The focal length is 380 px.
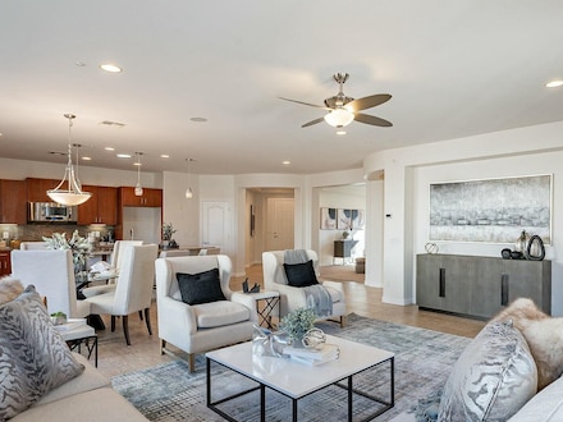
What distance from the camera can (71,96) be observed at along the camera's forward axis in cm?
412

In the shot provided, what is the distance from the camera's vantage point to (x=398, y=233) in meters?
6.20

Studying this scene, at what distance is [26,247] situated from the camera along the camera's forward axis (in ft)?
18.8

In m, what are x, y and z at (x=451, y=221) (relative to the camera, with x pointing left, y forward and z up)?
(-2.72, 5.82, -0.18)

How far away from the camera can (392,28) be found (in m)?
2.52

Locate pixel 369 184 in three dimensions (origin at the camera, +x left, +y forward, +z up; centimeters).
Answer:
(-198, 831, 58)

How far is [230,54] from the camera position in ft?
9.87

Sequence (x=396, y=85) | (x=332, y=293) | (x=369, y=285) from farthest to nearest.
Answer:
(x=369, y=285) → (x=332, y=293) → (x=396, y=85)

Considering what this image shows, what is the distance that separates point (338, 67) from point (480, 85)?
141 cm

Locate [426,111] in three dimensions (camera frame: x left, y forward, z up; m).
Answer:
(-1.68, 4.25, 1.14)

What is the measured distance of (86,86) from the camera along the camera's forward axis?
3812mm

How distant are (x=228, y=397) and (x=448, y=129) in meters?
4.25

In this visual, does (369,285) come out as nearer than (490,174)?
No

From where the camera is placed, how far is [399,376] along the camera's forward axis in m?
3.15

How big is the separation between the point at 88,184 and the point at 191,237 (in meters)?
2.51

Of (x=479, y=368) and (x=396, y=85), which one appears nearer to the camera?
(x=479, y=368)

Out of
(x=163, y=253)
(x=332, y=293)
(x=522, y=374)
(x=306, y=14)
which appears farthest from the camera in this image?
(x=163, y=253)

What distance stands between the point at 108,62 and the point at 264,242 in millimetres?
8746

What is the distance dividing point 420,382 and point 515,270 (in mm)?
2641

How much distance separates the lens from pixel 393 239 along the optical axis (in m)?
6.30

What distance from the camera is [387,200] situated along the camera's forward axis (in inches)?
254

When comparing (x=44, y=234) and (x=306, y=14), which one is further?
(x=44, y=234)

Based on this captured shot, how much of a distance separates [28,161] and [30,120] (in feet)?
12.2
